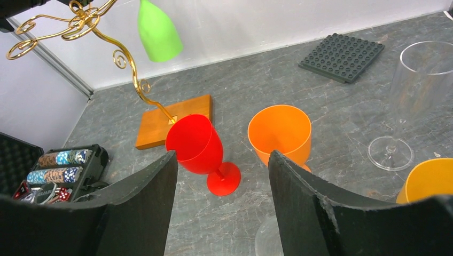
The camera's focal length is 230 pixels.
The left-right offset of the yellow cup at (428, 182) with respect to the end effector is 21.6 centimeters to the right.
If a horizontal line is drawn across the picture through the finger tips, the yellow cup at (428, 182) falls below it.
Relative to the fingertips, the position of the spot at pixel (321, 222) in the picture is lower.
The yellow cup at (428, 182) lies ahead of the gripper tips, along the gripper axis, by 2.7 centimeters.
